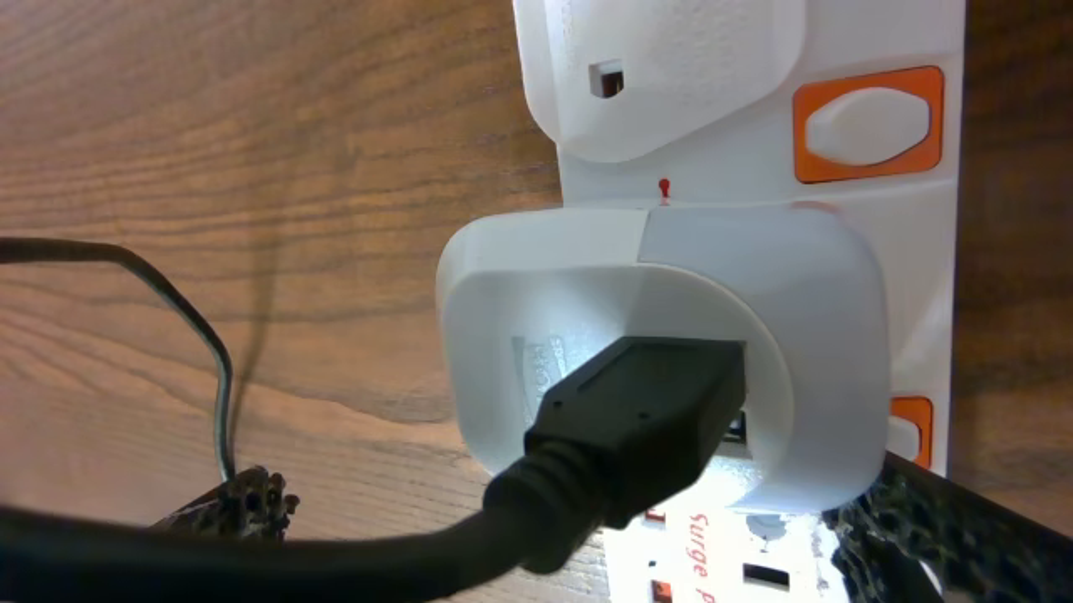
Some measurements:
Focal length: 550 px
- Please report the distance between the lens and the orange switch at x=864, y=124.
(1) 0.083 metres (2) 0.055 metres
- (1)
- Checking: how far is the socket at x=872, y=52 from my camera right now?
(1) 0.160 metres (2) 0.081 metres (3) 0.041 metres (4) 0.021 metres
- (2)
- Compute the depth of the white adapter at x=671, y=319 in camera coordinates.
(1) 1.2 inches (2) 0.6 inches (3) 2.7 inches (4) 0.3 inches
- (3)
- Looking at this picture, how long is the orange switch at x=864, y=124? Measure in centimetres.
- 2.1 centimetres
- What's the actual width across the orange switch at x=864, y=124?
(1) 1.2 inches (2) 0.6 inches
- (2)
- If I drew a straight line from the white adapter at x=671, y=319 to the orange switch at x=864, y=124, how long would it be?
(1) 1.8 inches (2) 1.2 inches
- (1)
